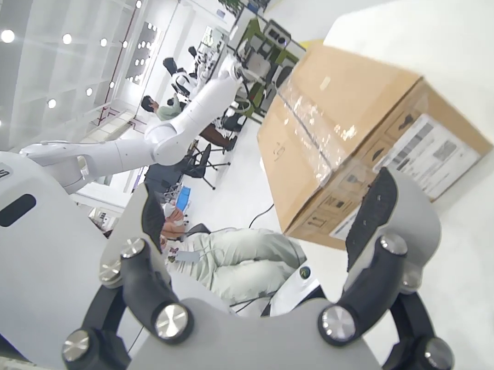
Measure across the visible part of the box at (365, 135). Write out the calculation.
Real size ≈ 23.6 cm
Opposite edges: (280, 225), (421, 77)
Size in pixels = √((421 − 280)² + (225 − 77)²) = 204 px
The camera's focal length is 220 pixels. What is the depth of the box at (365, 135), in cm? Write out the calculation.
Depth = focal length × real size ÷ size in pixels = 220 × 23.6 ÷ 204 = 25.5 cm
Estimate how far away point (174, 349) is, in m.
0.051
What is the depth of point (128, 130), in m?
5.848
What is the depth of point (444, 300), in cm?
24.8
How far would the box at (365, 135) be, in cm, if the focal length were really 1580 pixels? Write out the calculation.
Depth = focal length × real size ÷ size in pixels = 1580 × 23.6 ÷ 204 = 182.8 cm
